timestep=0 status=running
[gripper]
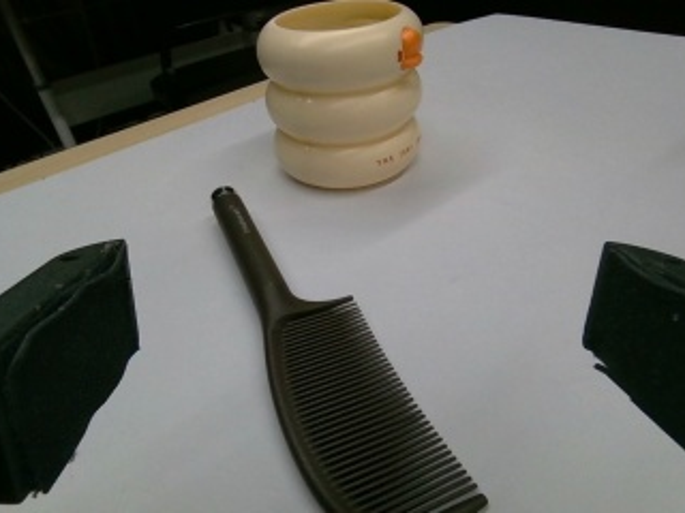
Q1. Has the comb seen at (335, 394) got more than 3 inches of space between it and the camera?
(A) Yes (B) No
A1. (A)

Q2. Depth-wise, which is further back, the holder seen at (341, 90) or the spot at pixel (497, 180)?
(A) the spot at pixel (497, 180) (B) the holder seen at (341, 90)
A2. (A)

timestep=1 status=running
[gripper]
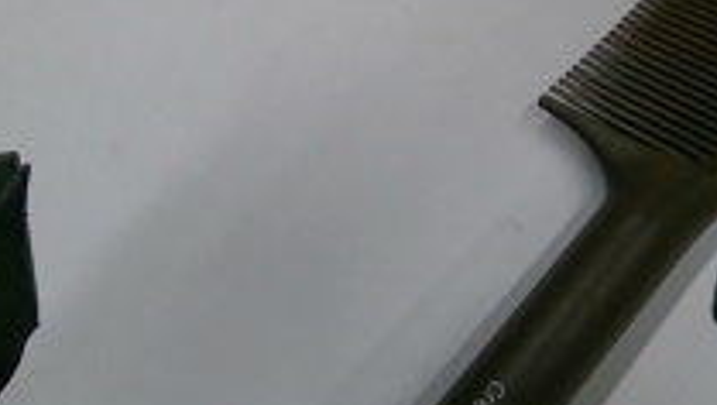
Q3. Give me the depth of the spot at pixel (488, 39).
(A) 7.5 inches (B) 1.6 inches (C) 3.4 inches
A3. (A)

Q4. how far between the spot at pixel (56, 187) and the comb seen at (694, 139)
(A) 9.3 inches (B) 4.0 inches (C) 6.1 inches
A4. (C)

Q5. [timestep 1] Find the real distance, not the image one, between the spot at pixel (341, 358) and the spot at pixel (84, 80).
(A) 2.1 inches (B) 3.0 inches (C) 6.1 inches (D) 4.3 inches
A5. (D)

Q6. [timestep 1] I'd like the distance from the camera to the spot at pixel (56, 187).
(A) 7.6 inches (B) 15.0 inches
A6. (A)

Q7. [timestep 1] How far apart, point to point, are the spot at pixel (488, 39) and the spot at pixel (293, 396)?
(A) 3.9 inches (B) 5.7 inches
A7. (A)

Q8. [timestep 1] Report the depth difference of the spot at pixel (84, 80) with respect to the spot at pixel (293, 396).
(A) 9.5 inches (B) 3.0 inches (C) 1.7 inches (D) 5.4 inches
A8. (C)

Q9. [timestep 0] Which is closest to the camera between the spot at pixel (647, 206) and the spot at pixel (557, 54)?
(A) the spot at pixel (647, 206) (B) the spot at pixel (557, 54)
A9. (A)

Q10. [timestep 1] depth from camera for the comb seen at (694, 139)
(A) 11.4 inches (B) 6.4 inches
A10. (B)

